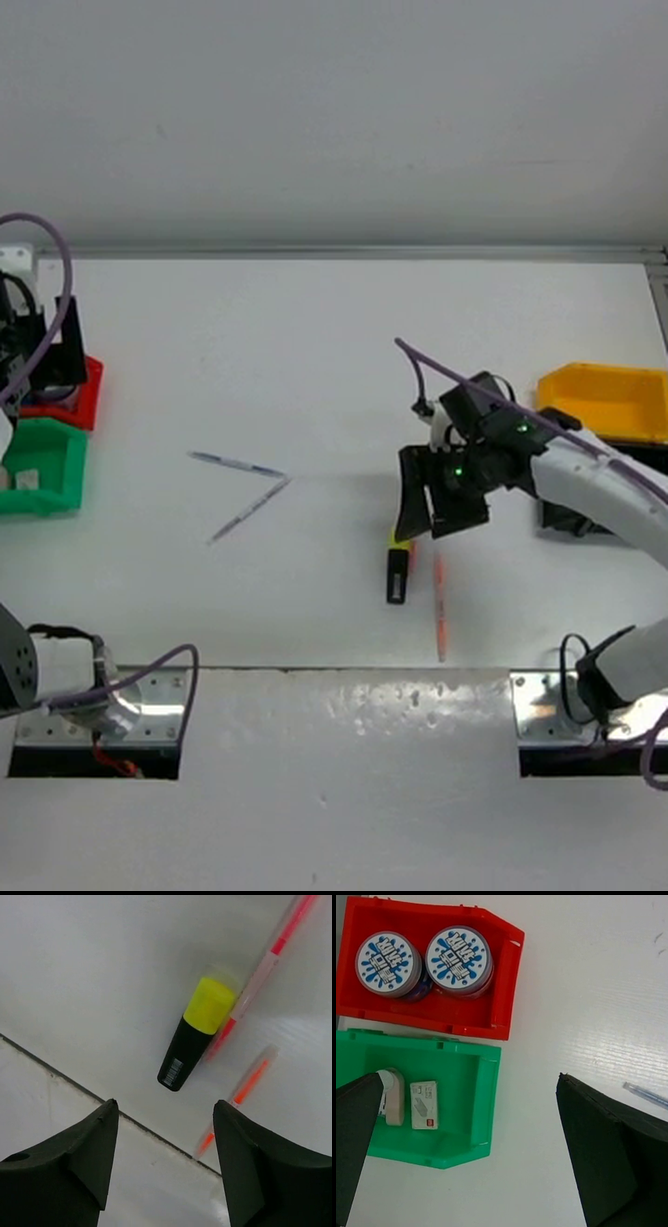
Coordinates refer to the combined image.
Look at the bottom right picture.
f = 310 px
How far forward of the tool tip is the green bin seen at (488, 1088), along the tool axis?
3.5 in.
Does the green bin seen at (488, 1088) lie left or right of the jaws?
Right.
